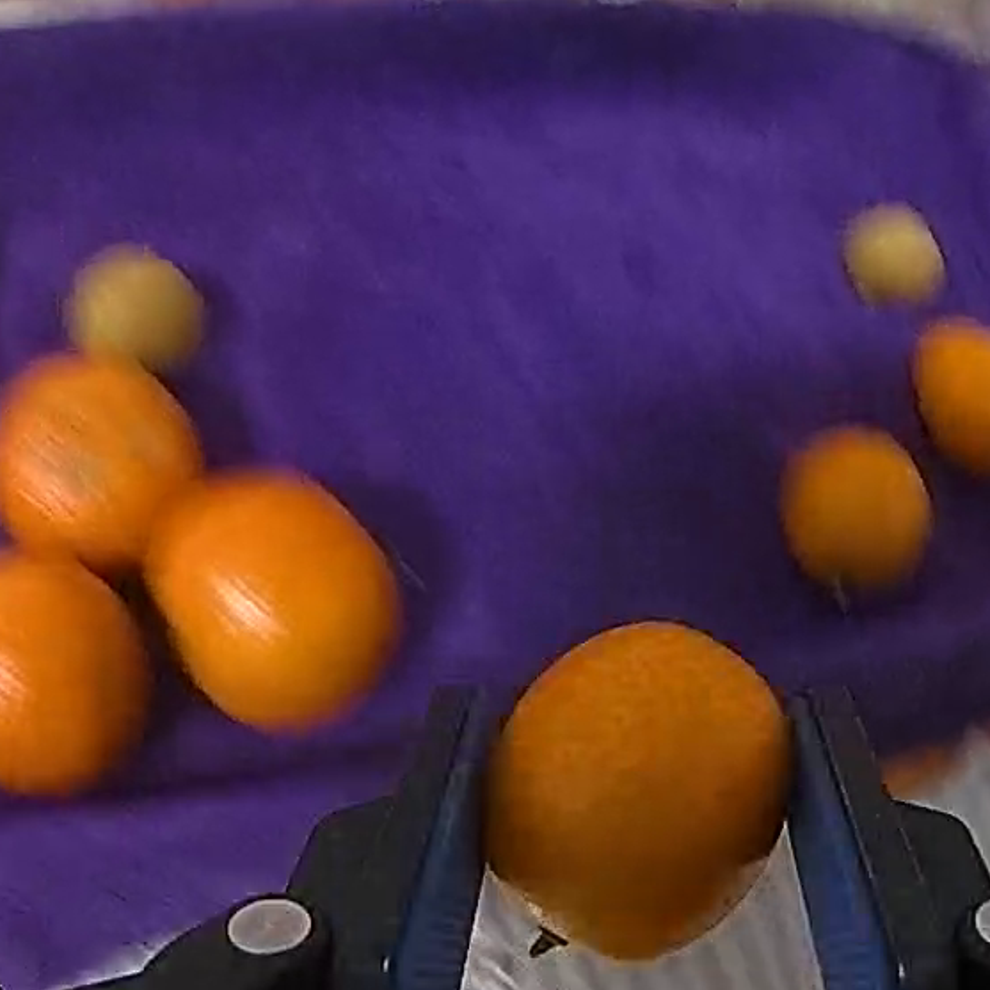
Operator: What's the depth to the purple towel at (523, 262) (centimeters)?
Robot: 27.4 centimeters.
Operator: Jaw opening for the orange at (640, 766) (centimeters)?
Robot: 3.0 centimeters.
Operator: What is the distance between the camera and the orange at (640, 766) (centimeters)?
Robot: 10.2 centimeters.
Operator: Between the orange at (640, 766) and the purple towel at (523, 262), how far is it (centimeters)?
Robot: 19.0 centimeters.
